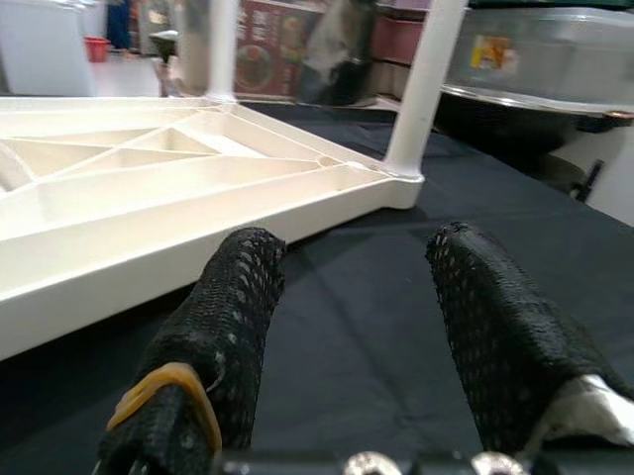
pixel (x=325, y=389) z-depth - 20 cm.
range to pixel (x=627, y=271) - 36 cm.
pixel (x=352, y=248) depth (from camera) - 33 cm.
lens-to-pixel (x=620, y=314) distance - 30 cm.
closest between pixel (x=466, y=358) and pixel (x=305, y=422) - Pixel (x=466, y=358).
pixel (x=564, y=136) camera distance - 78 cm.
